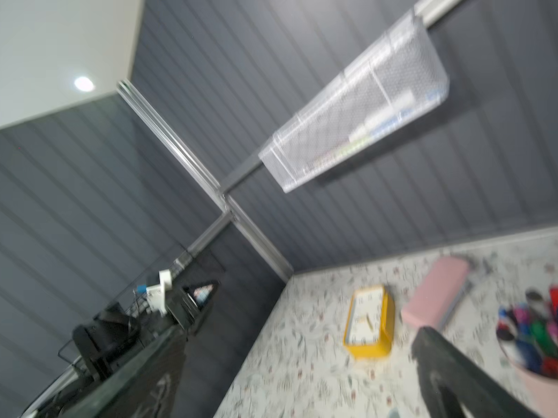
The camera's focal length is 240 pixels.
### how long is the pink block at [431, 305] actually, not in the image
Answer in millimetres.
Roughly 162 millimetres at its longest.

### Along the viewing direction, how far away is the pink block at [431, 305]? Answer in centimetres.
Approximately 45.3 centimetres.

